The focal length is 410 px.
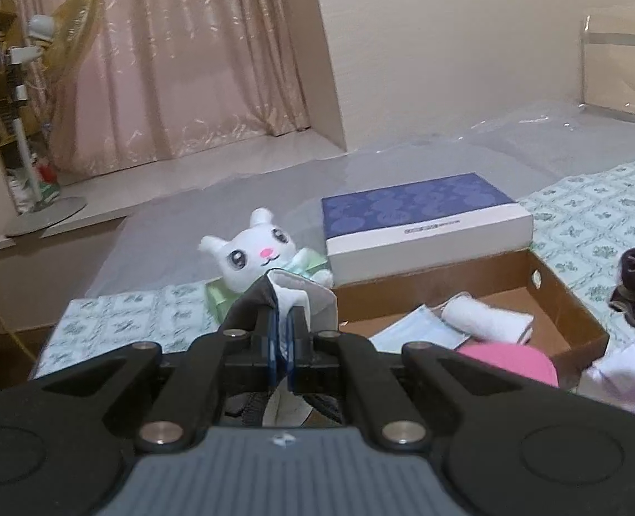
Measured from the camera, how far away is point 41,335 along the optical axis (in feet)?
4.791

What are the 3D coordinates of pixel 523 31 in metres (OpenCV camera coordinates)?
(0.888, -0.906, 1.381)

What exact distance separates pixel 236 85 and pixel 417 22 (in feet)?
3.353

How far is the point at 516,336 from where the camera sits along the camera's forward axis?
0.448 metres

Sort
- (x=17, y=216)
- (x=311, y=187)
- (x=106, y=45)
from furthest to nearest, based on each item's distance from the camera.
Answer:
1. (x=106, y=45)
2. (x=17, y=216)
3. (x=311, y=187)

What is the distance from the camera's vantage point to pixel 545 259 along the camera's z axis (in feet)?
1.966

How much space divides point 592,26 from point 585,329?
1.739 m

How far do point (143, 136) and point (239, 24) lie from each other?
76.3 cm

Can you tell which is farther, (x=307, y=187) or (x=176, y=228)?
(x=307, y=187)

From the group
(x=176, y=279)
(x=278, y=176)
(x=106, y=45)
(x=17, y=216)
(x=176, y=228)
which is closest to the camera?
(x=176, y=279)

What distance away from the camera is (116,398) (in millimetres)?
69

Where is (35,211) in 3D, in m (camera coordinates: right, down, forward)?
(-1.150, -0.163, 1.406)

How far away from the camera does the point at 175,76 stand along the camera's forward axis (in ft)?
6.057

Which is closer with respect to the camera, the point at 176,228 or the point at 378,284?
the point at 378,284

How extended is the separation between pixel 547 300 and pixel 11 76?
179.2 cm

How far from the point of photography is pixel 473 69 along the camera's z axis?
1.404 m

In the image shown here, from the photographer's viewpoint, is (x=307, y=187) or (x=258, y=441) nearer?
(x=258, y=441)

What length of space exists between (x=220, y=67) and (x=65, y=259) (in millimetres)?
1211

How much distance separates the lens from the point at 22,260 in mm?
1318

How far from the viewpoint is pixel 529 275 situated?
541mm

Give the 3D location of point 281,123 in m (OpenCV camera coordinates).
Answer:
(-0.179, -0.681, 2.022)

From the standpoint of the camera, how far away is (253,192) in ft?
3.898

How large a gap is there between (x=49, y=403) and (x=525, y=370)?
0.976 ft
